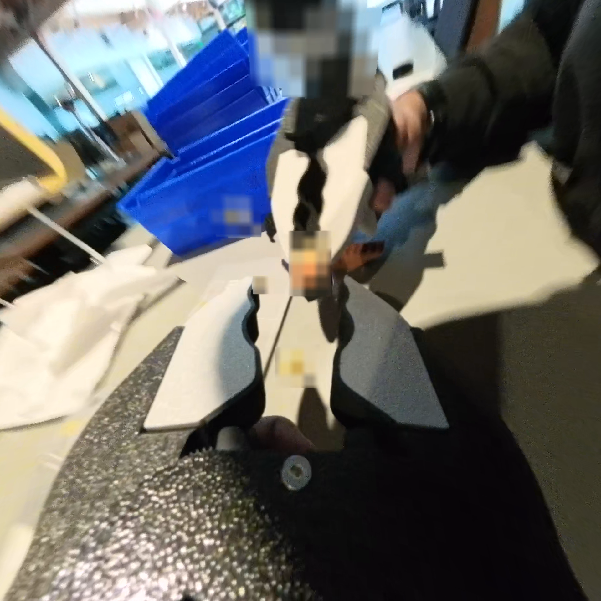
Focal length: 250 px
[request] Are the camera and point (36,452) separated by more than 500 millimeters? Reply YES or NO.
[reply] NO
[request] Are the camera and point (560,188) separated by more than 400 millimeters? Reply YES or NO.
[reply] NO
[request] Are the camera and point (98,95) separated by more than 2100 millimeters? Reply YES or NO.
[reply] YES
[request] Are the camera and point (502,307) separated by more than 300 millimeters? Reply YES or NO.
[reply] NO
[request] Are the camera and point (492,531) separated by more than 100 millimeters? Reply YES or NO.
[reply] NO
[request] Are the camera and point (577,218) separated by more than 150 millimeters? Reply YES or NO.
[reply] YES
